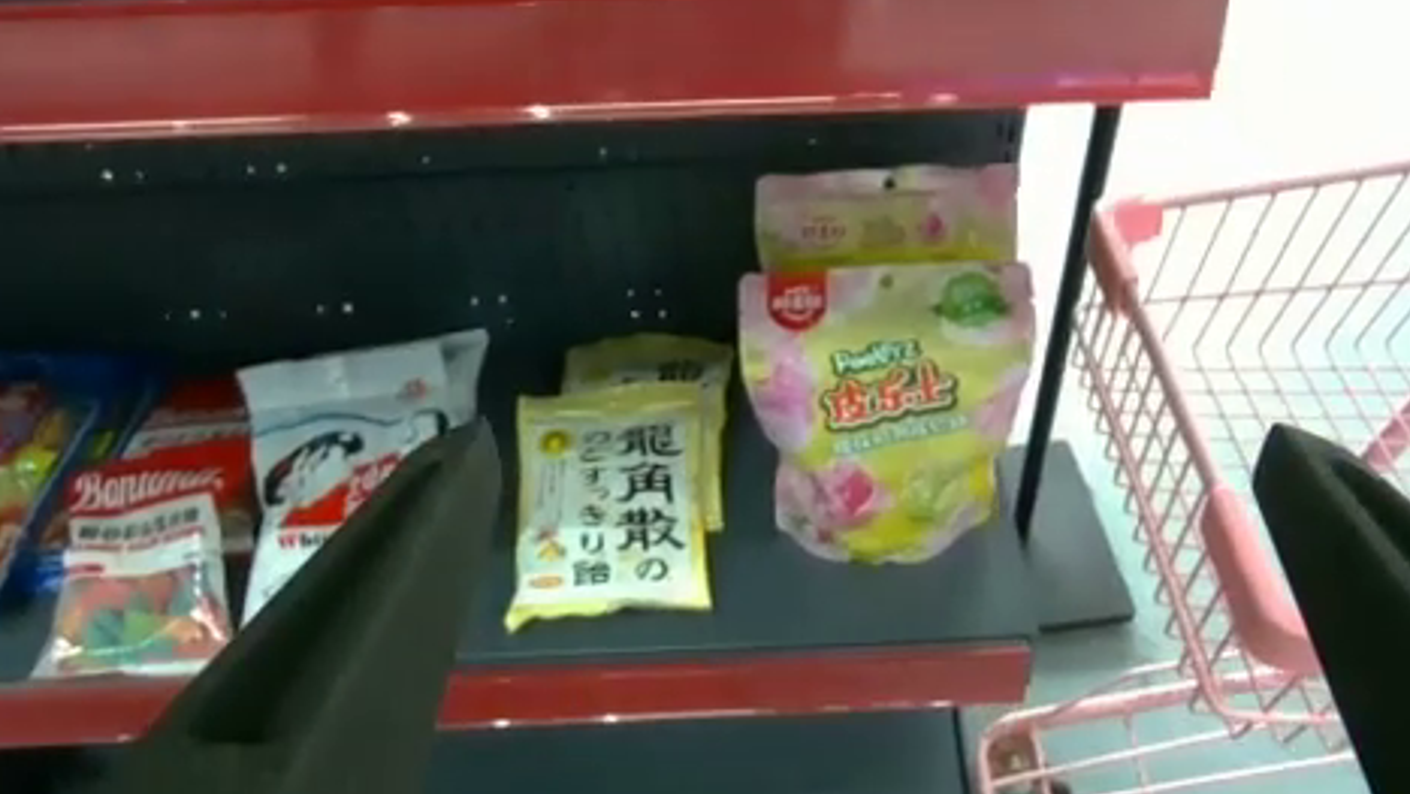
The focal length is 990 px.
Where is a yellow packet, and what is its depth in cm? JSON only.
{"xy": [614, 505], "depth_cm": 67.1}
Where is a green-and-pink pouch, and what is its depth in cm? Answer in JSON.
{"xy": [889, 369], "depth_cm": 57.9}
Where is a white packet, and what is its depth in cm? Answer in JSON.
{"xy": [330, 463], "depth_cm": 67.6}
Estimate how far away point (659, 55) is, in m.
0.306
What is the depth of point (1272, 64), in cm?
223.8
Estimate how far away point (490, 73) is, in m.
0.307
